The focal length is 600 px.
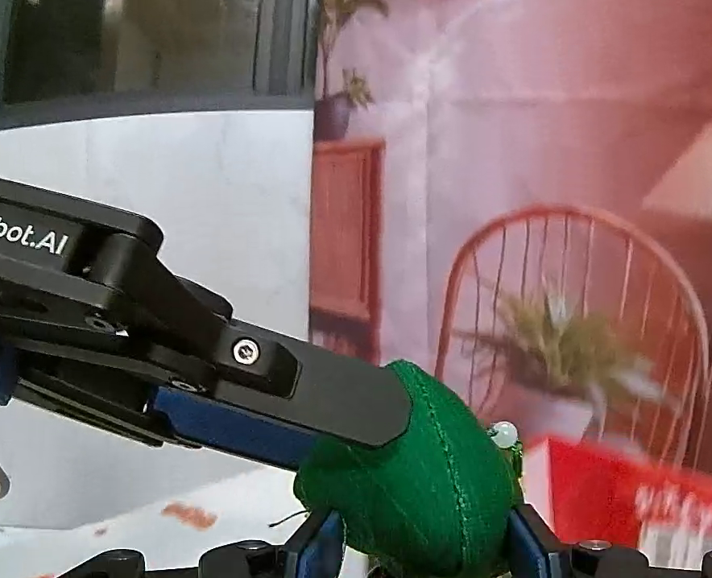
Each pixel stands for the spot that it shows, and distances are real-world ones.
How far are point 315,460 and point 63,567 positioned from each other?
459mm

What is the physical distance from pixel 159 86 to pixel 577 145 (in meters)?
1.039

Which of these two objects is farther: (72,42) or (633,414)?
(72,42)

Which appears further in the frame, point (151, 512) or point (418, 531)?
point (151, 512)

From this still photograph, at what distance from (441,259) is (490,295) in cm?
10.0

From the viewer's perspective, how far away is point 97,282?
0.094 m

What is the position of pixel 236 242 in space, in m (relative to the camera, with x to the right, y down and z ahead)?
(-0.259, -0.103, 1.286)

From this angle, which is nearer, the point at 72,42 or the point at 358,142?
the point at 358,142

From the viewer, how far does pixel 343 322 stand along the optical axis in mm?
1077

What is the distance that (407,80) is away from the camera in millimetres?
914

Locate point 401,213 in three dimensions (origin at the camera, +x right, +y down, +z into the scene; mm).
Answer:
(70, -120, 949)

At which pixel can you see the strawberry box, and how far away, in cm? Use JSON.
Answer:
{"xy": [710, 522], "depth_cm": 37.4}

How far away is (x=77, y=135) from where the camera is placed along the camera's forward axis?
1216 millimetres

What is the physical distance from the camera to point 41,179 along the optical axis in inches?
47.73

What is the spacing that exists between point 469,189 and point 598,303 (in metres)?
0.252

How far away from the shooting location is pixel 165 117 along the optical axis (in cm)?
123.8

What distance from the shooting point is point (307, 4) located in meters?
1.370

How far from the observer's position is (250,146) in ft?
4.144
